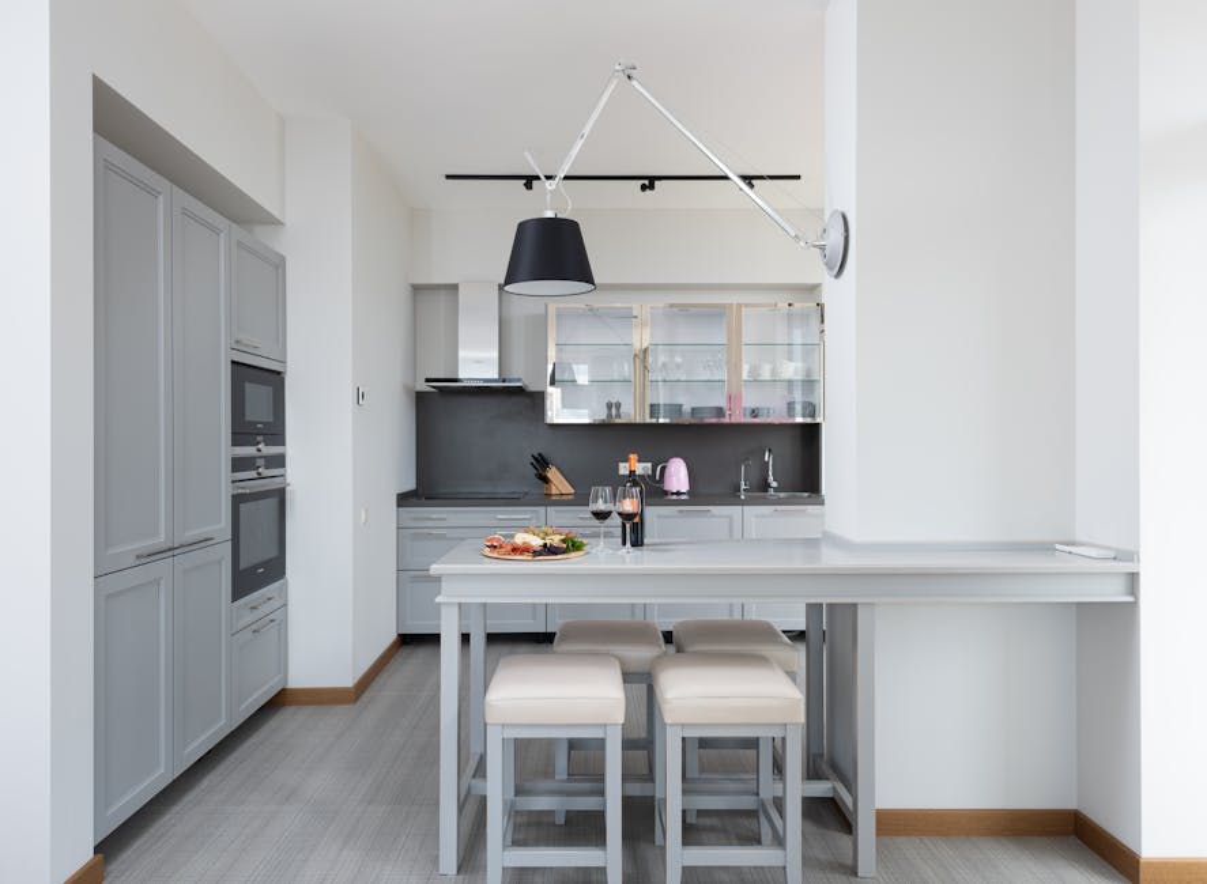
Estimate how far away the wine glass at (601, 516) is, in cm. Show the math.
Opposite edges: (604, 485), (599, 551)
Actual size: about 20.7 cm
Apparent size = sqrt((604 - 599)^2 + (551 - 485)^2) = 66 px
Focal length: about 810 px
Distance from the camera = focal length * actual size / apparent size = 810 * 20.7 / 66 = 254.0 cm
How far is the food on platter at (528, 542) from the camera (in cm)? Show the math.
Opposite edges: (482, 548), (587, 543)
Actual size: about 32.2 cm
Apparent size = sqrt((587 - 482)^2 + (548 - 543)^2) = 105 px
Distance from the camera = focal length * actual size / apparent size = 810 * 32.2 / 105 = 248.4 cm
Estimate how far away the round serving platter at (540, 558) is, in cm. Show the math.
Opposite edges: (481, 554), (585, 554)
Actual size: about 31.5 cm
Apparent size = 585 - 481 = 104 px
Distance from the camera = focal length * actual size / apparent size = 810 * 31.5 / 104 = 245.3 cm
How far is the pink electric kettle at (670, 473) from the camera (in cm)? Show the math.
Opposite edges: (674, 456), (674, 495)
Actual size: about 26.7 cm
Apparent size = 495 - 456 = 39 px
Distance from the camera = focal length * actual size / apparent size = 810 * 26.7 / 39 = 554.5 cm
